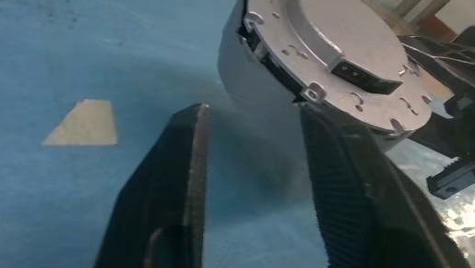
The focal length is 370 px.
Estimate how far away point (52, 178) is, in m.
0.125
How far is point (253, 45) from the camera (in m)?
0.146
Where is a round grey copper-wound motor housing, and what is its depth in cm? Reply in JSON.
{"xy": [302, 41], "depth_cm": 14.9}
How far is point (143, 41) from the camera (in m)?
0.220
